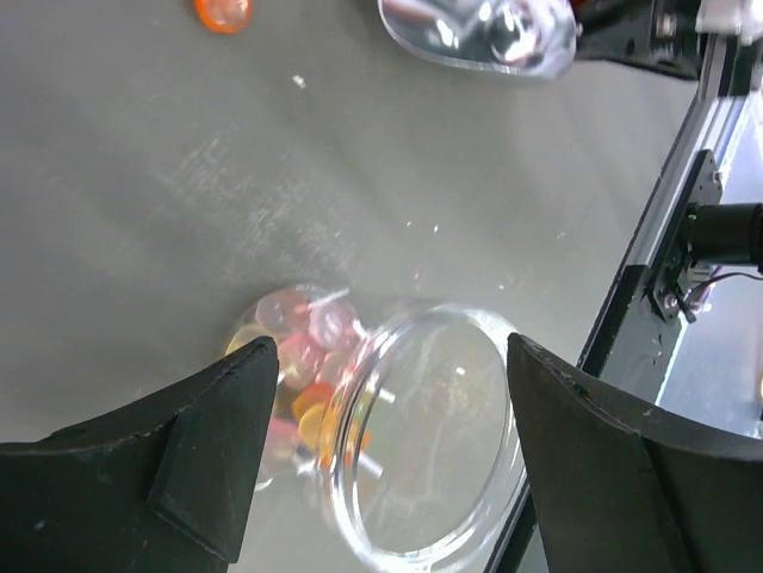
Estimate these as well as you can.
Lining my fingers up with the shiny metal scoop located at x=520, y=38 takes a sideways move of 6.6 cm right.
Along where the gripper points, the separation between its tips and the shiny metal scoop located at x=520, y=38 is 17.0 cm.
